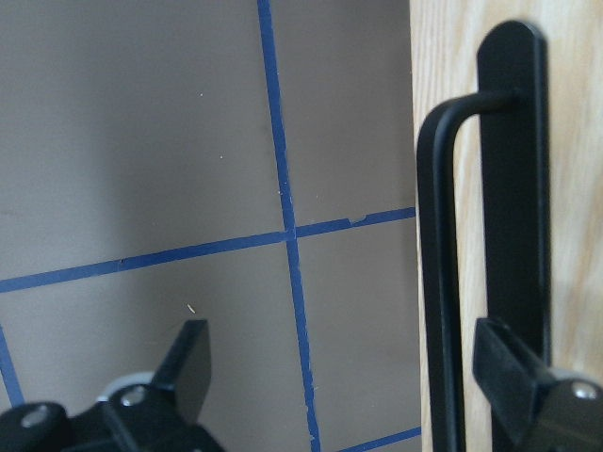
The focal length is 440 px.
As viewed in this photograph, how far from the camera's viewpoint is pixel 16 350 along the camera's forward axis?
1.135ft

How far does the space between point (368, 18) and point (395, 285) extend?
23.4cm

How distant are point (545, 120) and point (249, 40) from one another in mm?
241

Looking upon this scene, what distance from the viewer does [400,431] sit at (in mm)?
457

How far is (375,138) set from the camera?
1.237ft

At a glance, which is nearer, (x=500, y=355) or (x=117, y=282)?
(x=500, y=355)

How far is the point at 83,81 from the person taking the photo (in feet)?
1.033

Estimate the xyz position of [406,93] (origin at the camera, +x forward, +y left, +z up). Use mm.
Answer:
(374, -83, 111)

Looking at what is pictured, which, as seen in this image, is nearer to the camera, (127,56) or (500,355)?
(500,355)

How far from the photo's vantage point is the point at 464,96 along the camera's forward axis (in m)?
0.150

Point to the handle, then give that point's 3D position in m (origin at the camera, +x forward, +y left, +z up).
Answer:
(438, 282), at (0.140, -0.041, -0.018)

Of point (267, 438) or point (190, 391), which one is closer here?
point (190, 391)

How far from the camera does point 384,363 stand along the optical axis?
433mm

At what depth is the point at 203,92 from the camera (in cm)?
33.6

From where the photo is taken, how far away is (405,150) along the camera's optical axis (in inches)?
15.20

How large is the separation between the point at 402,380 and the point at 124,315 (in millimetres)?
271

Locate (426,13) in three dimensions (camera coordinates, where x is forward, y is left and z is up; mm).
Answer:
(220, -58, 105)

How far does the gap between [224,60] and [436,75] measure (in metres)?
0.179
